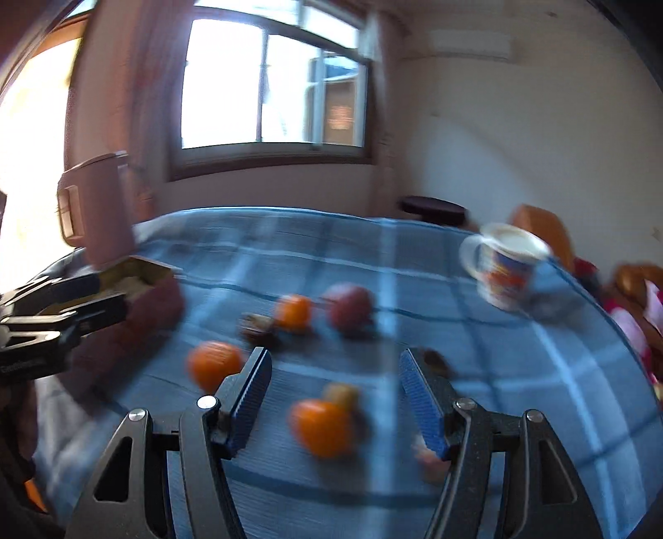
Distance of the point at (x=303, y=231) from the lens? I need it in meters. 0.416 meters
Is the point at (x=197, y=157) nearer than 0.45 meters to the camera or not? No
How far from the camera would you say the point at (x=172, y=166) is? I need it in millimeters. 947 millimeters
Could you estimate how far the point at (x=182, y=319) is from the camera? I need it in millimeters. 252 millimeters
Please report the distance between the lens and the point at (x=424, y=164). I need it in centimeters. 217.5 centimeters
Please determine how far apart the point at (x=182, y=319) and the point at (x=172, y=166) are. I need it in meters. 1.108 meters
